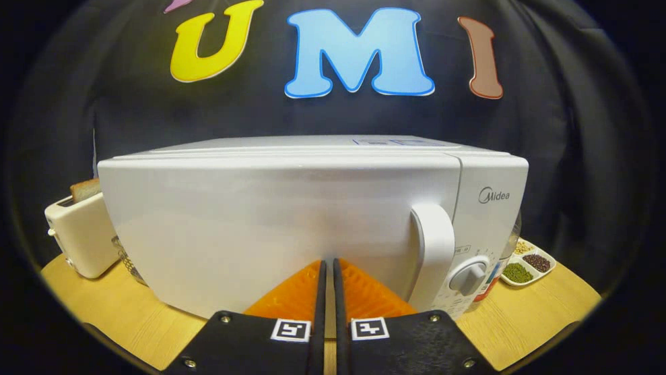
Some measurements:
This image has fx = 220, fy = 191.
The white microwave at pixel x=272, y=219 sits thirteen centimetres from the camera.
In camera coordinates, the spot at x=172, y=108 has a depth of forty-six centimetres.
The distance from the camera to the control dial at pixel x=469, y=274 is fifteen centimetres.
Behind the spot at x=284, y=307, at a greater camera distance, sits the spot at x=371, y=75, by thirty-three centimetres.
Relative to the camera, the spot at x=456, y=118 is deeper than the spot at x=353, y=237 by thirty-two centimetres.
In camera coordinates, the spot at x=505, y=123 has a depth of forty-five centimetres.
